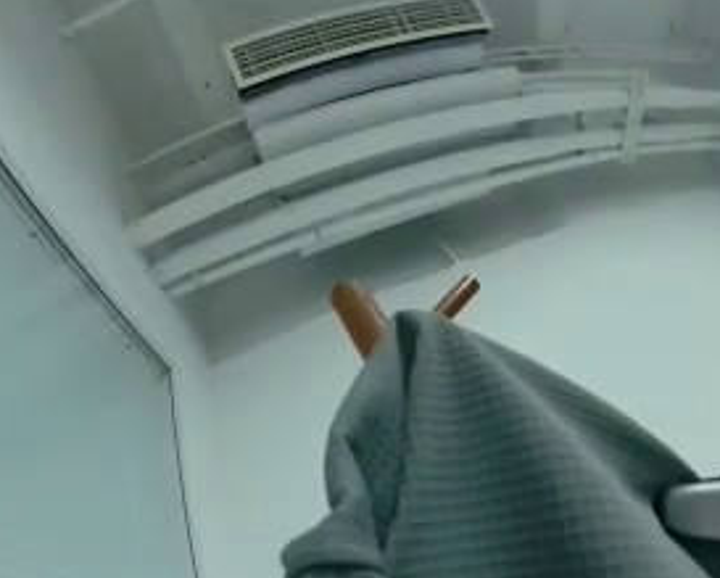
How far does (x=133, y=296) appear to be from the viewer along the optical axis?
1.028 meters

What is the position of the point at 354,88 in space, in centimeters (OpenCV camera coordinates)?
(-1.6, -66.0, 134.0)

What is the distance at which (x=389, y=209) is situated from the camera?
147.7cm

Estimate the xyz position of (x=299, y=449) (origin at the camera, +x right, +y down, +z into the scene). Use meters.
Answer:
(-0.181, 0.462, 1.088)

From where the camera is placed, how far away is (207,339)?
1.511m

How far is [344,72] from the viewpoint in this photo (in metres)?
1.301

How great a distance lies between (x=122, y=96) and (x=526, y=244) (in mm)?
1698

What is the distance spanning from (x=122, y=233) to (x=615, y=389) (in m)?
1.577

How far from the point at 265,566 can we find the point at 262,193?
1104mm

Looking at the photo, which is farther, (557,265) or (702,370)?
(557,265)

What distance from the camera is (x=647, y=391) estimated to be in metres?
1.085

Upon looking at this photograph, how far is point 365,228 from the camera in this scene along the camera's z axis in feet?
4.939

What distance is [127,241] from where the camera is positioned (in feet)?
3.787

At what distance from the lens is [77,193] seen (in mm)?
932

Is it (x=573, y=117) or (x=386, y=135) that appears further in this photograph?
(x=573, y=117)

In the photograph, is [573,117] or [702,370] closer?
[702,370]

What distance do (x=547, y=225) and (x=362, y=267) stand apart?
83.0 cm

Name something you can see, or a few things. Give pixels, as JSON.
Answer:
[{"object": "ceiling air vent", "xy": [360, 38]}]
